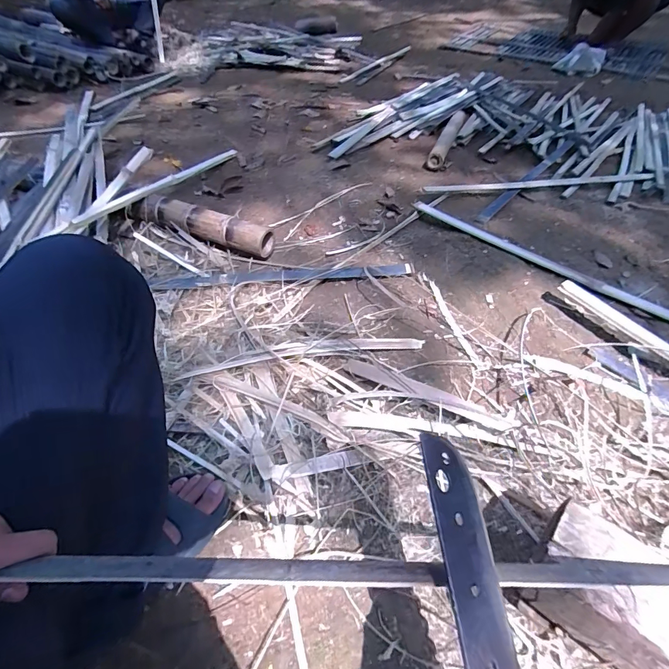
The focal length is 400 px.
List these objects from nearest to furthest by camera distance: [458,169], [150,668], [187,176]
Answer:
[150,668], [187,176], [458,169]

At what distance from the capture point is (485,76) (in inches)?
83.34

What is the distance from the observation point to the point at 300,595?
0.548m

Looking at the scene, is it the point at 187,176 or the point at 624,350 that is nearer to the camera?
the point at 624,350

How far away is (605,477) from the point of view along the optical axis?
2.052 ft

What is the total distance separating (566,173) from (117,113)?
199.7 cm

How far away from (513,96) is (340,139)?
1.124 meters

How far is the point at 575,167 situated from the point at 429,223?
0.752m

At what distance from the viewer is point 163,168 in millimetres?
1464

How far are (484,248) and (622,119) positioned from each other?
4.896ft

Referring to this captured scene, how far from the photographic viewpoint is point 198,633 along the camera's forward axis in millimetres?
515

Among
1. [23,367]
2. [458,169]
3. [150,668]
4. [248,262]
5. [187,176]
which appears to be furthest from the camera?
[458,169]

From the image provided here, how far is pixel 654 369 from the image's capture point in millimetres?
827

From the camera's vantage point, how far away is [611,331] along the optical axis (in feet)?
2.962

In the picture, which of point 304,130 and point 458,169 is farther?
point 304,130

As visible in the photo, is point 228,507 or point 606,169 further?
point 606,169

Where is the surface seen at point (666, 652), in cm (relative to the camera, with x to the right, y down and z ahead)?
(33.3, 31.8, 39.8)

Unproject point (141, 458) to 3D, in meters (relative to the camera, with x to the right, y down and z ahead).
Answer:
(-0.218, 0.140, 0.449)

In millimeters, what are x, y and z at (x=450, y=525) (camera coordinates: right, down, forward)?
(102, 168, 349)

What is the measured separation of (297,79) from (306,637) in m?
2.707

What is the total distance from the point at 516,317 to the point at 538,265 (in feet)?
0.788

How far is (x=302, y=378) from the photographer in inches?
30.54

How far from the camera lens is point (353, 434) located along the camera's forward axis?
0.671 metres
